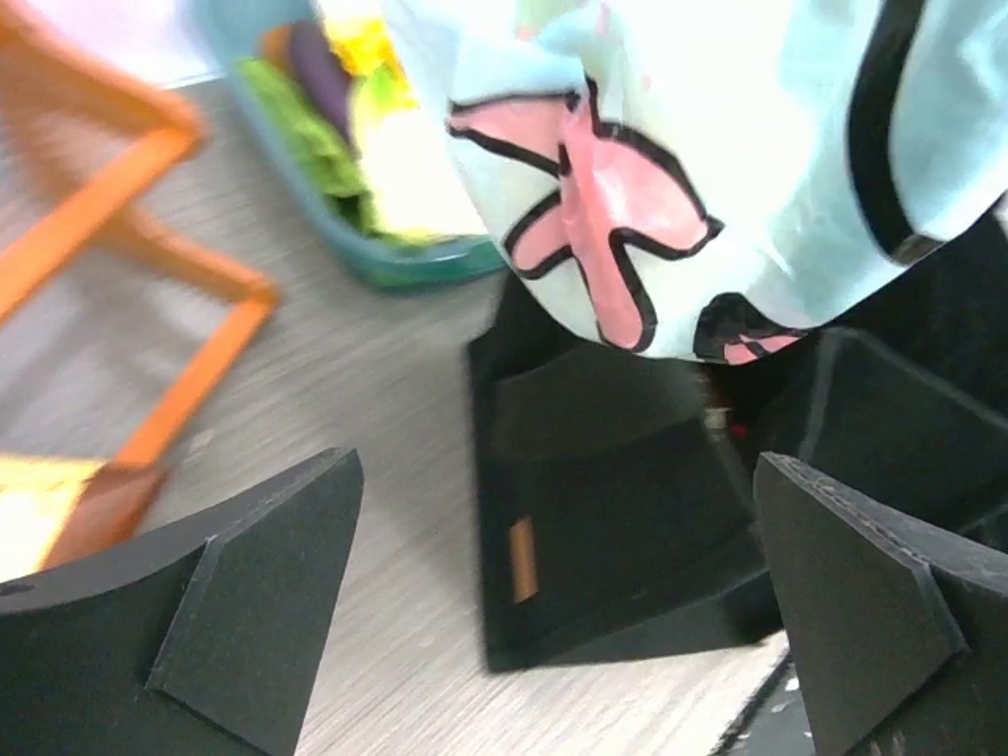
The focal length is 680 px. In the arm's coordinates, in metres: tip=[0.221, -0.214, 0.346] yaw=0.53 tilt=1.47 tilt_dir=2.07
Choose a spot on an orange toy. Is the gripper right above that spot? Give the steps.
Orange toy: pixel (37, 77)
Spot straight below the gripper: (400, 704)
Error right in the image ≈ -0.263 m
Error up in the image ≈ 0.293 m
Image right, in the arm's axes = (cos(yaw), sin(yaw)) = (cos(0.53), sin(0.53)) = (0.863, 0.506)
Image up, in the arm's axes = (-sin(yaw), cos(yaw)) = (-0.506, 0.863)
Move = error right * image right + error up * image up = -0.263 * (0.863, 0.506) + 0.293 * (-0.506, 0.863) = (-0.375, 0.120) m
Goal = tip + move = (0.221, -0.214) + (-0.375, 0.120) = (-0.154, -0.094) m
Length of the move = sqrt((-0.375)^2 + 0.120^2) = 0.394 m
Lined up (within 0.02 m)? 0.394 >= 0.02, so no
